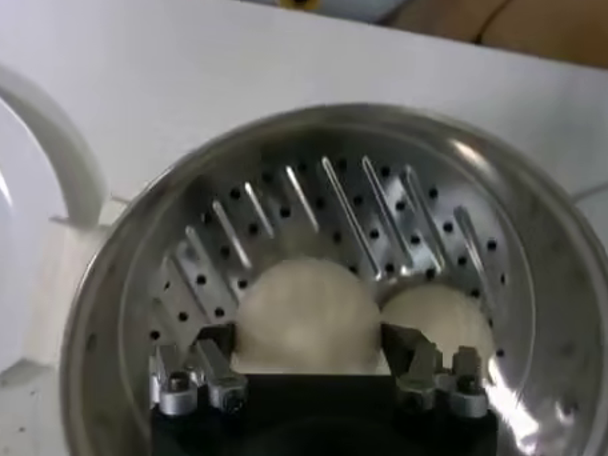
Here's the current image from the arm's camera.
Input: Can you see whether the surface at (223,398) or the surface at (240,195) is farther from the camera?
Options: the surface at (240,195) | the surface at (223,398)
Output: the surface at (240,195)
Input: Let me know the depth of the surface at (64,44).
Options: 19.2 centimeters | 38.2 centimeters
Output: 38.2 centimeters
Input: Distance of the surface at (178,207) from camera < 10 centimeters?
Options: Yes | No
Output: No
